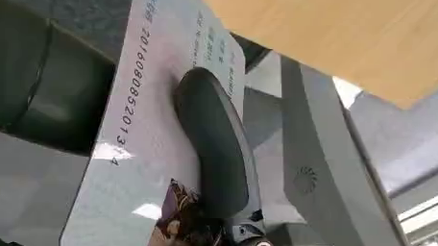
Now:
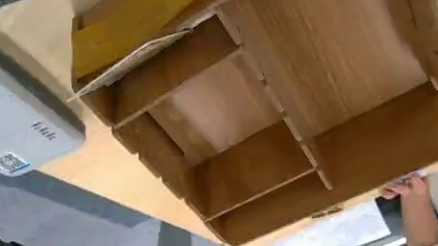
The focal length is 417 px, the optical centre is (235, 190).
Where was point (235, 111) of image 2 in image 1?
out of view
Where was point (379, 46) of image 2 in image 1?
out of view
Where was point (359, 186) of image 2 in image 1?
out of view
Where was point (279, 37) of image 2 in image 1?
out of view
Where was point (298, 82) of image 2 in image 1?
out of view
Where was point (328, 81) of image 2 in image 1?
out of view
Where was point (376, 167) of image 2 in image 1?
out of view
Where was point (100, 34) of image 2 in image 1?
out of view
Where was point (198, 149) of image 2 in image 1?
out of view
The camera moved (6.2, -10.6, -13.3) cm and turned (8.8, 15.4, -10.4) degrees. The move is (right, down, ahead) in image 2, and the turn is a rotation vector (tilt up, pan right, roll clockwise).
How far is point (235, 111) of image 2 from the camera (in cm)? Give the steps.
Match in image 1: out of view, so can't triangulate
Depth ≈ 32.3 cm
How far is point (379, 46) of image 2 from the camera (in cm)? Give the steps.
Match in image 1: out of view, so can't triangulate
Depth ≈ 28.6 cm
